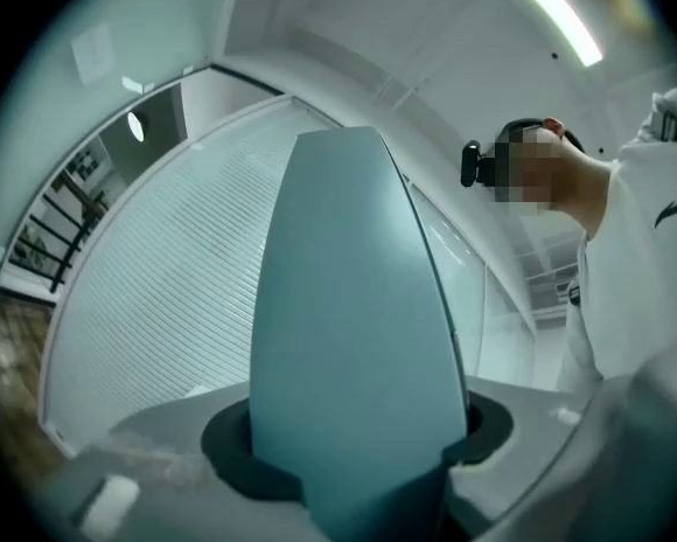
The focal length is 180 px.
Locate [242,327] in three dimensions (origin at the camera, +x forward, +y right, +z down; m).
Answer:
(0.557, -0.334, 0.191)

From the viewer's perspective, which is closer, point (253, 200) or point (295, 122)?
point (253, 200)

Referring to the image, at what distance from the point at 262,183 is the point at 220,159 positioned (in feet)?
0.815

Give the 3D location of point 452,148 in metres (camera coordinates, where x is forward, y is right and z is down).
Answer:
(1.446, 1.173, -1.322)

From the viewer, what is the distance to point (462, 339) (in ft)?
3.146

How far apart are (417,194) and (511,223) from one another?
165.7cm

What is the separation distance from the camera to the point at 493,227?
1683 mm

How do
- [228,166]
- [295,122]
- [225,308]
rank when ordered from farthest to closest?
[295,122], [228,166], [225,308]

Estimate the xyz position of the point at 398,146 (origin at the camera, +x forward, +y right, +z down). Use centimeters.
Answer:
(123.0, 47.0, -102.7)

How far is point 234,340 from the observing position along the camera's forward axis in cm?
53.3

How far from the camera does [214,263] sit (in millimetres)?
577

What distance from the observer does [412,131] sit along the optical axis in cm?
145.0

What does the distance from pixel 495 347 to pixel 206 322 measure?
197.3cm

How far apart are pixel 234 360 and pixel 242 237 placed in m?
0.445

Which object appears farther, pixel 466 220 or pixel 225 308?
pixel 466 220

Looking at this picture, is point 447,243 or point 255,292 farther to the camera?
point 447,243

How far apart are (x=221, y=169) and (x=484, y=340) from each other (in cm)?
200.1

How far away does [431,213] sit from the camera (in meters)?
1.186

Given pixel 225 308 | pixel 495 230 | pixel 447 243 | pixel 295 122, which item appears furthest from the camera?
pixel 495 230

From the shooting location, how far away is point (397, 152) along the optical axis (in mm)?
1193

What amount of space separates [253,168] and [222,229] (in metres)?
0.343

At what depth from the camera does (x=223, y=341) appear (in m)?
0.519

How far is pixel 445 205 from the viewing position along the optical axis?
1267 mm
